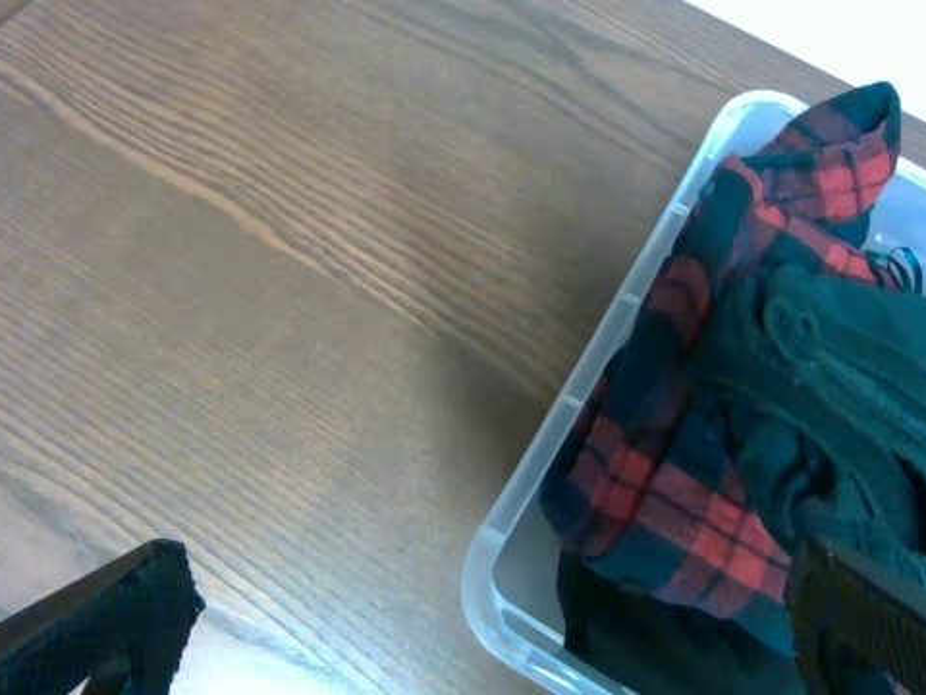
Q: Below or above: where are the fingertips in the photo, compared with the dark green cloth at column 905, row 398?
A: Below
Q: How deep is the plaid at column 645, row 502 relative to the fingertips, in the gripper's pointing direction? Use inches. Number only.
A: 4.7
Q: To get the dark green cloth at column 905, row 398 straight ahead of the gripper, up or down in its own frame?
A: down
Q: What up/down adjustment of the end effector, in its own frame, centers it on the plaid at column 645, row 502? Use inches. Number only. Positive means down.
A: 3.4
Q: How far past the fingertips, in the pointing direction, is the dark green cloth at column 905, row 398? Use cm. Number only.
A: 11.3
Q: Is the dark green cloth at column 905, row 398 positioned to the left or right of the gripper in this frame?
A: right
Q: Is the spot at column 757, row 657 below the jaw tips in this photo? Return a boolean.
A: True
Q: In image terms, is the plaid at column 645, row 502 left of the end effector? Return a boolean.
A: False
